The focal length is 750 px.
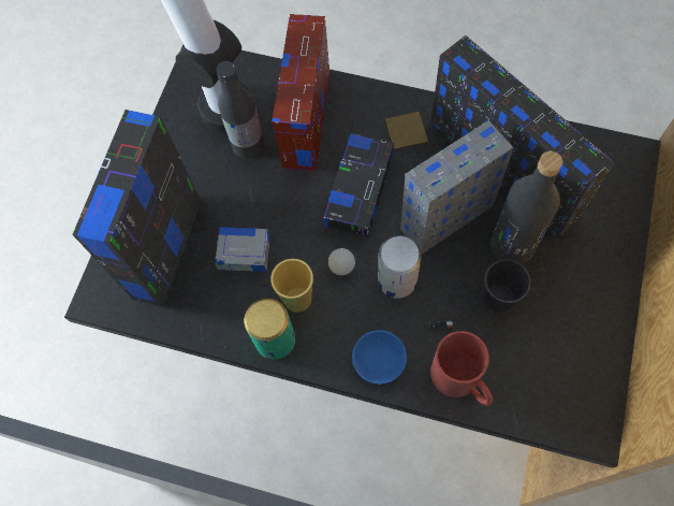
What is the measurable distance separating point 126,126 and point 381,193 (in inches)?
18.23

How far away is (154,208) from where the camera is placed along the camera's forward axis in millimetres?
1131

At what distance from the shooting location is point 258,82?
1.426 meters

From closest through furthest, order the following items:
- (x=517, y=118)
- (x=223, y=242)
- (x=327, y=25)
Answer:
1. (x=517, y=118)
2. (x=223, y=242)
3. (x=327, y=25)

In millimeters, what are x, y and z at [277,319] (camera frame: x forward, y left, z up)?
(1124, 89, -99)

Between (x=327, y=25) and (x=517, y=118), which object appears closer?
(x=517, y=118)

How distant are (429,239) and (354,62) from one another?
1.319 metres

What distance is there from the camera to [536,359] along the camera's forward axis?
1208mm

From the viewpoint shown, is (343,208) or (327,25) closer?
(343,208)

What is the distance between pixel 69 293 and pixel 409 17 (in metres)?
1.379

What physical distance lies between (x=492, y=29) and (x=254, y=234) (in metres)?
1.506

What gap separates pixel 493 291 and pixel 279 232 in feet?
1.243

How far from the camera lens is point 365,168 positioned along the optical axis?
1306mm

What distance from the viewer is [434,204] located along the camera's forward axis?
110.9 centimetres

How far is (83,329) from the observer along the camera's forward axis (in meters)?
2.119

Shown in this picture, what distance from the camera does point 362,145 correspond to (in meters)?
1.323

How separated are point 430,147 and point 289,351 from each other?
1.481 ft

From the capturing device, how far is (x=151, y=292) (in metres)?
1.200

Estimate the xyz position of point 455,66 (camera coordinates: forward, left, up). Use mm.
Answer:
(1179, -188, 296)

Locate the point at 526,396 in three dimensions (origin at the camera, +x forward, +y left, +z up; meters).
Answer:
(1.187, -0.300, -0.227)

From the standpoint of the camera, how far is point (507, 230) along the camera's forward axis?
1.166m

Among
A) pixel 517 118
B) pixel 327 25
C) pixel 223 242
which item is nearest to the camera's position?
pixel 517 118
